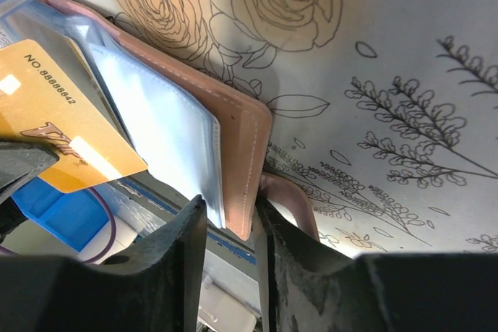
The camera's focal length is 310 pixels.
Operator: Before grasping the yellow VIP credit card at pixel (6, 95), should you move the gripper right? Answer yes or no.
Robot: No.
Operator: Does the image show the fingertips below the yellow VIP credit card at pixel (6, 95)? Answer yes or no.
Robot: Yes.
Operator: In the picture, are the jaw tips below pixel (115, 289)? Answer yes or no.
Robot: No.
